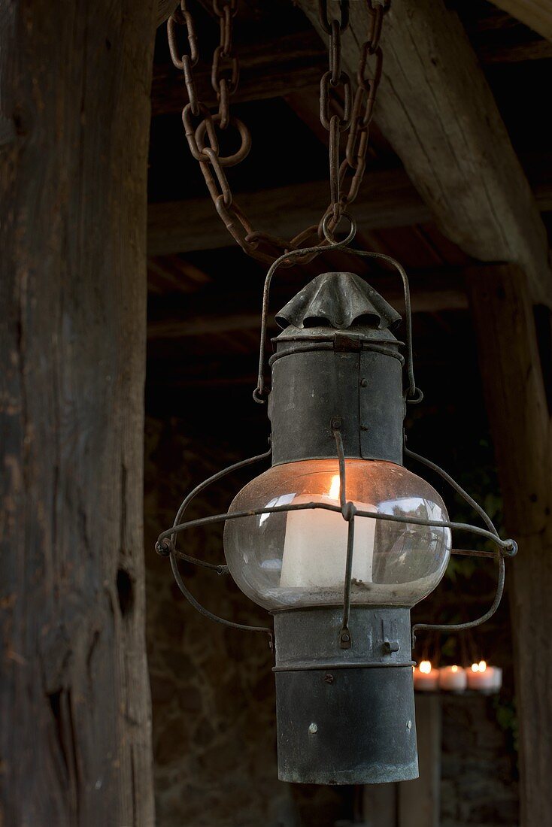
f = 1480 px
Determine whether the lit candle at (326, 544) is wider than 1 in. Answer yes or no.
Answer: yes
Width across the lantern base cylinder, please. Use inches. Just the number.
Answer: 4
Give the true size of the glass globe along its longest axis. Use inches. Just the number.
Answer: 7
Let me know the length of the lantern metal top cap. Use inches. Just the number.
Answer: 4
